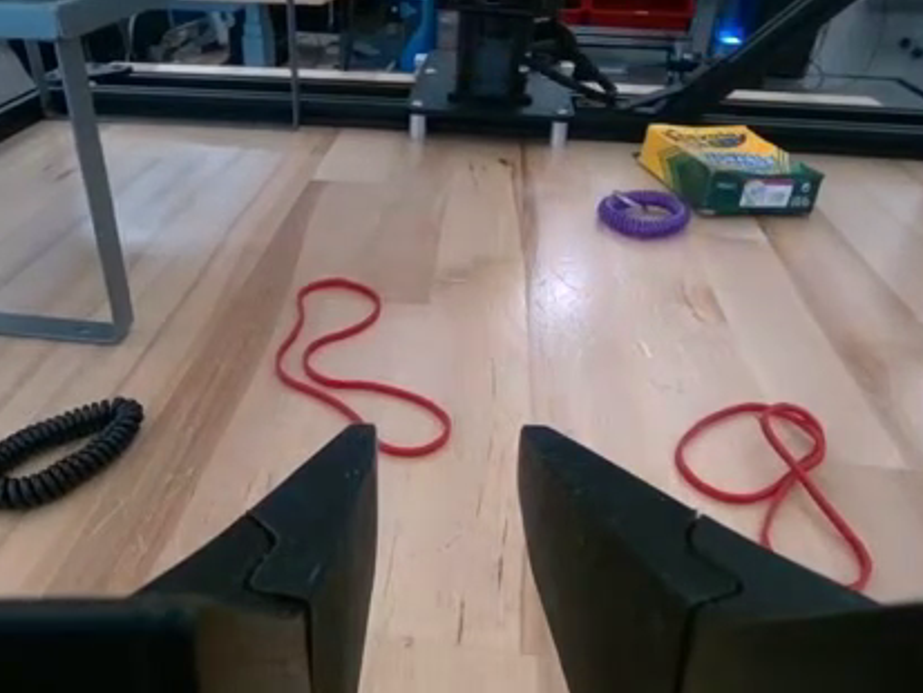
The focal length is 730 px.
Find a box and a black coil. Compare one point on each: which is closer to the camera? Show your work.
Box: at (725, 171), depth ≈ 42.7 cm
Black coil: at (103, 421), depth ≈ 26.2 cm
Depths: 26.2 < 42.7
Answer: black coil
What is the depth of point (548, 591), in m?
0.093
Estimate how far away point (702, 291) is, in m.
0.357
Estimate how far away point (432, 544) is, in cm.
22.2
